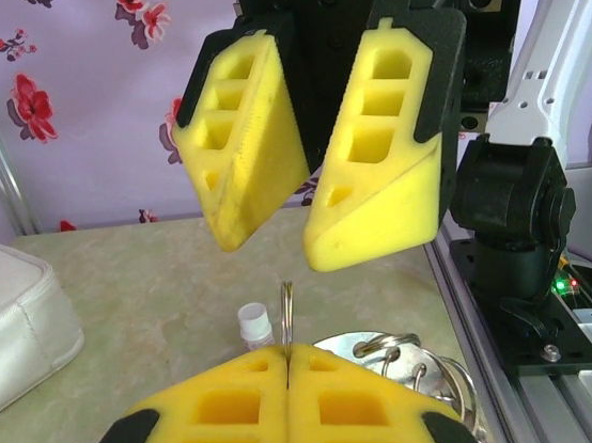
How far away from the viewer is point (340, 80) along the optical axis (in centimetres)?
15.1

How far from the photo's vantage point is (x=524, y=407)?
12.37 inches

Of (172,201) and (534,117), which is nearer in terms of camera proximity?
(534,117)

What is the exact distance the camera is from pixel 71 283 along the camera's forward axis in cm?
57.6

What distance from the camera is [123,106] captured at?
700 mm

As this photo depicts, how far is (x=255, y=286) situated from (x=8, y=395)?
261mm

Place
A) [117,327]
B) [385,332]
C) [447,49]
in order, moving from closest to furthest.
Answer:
[447,49], [385,332], [117,327]

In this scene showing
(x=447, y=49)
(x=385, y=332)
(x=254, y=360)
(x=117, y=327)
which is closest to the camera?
(x=254, y=360)

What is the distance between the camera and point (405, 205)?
0.330ft

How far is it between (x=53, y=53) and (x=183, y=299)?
0.486 m

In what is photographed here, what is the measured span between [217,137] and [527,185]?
0.278 meters

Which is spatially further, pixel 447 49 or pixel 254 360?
pixel 447 49

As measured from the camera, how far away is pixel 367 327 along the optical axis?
407mm

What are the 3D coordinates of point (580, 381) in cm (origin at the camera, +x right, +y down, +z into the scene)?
(21.1, 11.9, 31.9)

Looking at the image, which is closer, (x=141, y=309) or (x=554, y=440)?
(x=554, y=440)

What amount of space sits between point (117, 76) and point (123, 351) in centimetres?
46.6

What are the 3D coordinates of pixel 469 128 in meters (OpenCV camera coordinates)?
(0.066, -0.035, 0.159)

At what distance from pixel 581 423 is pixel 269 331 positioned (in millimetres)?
237

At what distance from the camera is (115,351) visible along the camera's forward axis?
0.430 meters

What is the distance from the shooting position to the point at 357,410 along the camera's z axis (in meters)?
0.074

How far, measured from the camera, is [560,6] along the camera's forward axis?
355mm

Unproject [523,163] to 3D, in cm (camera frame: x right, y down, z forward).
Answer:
(17.5, -4.5, 32.6)

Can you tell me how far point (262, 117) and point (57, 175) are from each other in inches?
30.64
